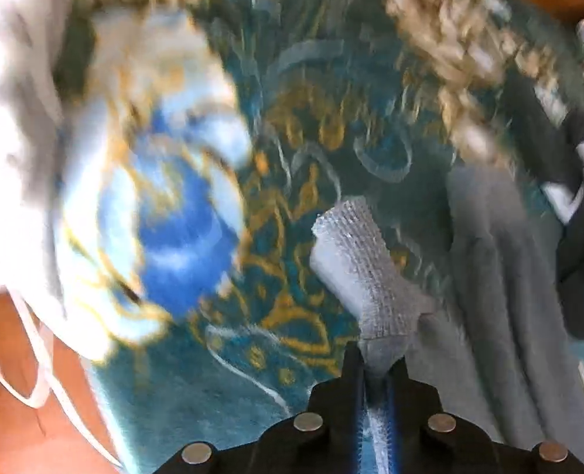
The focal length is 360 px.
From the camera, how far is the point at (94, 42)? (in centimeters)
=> 19.2
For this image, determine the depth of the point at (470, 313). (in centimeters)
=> 24.4
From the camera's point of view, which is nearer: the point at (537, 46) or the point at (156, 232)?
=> point at (156, 232)
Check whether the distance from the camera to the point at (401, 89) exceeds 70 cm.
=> No.
